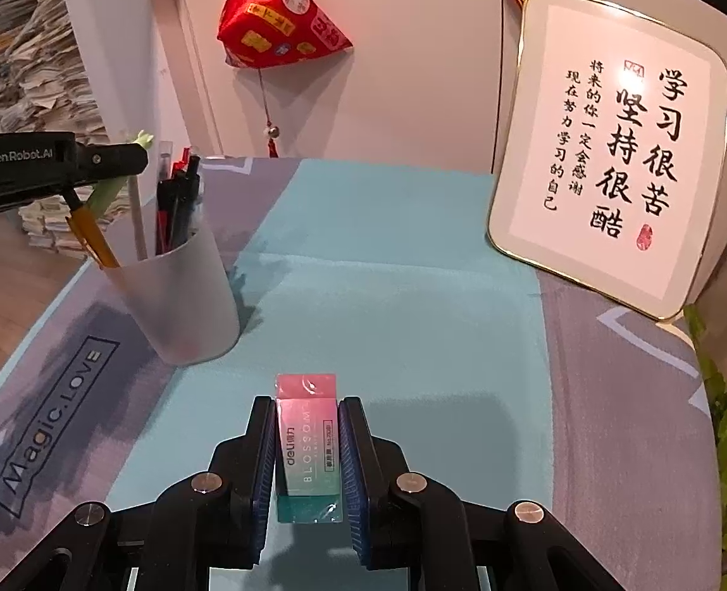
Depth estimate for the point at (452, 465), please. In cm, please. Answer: I'd estimate 19.9 centimetres.
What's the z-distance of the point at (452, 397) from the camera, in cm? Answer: It's 23.1 centimetres away.
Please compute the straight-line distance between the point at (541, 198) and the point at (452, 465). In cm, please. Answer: I'd say 21.8 centimetres.
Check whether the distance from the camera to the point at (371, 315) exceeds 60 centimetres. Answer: No
